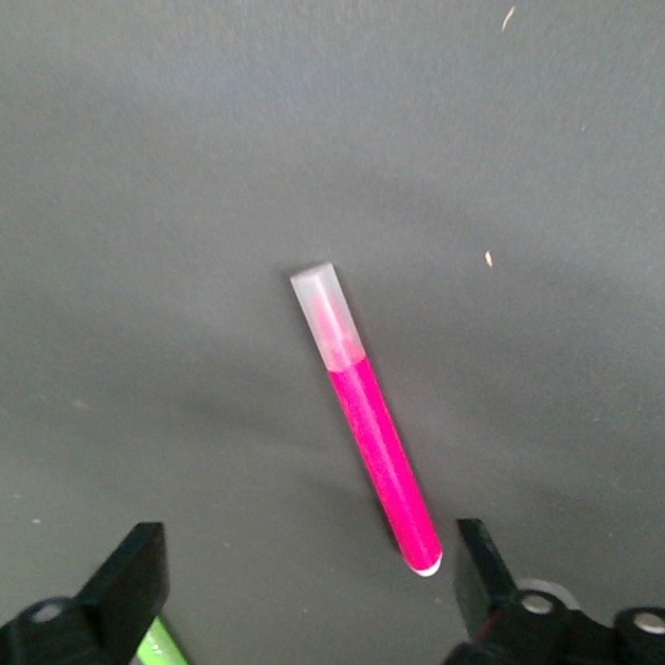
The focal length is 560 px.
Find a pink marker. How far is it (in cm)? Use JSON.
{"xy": [318, 291], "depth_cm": 19.4}
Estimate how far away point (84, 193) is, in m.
0.20
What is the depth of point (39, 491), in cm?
24.6
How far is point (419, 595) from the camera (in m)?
0.25
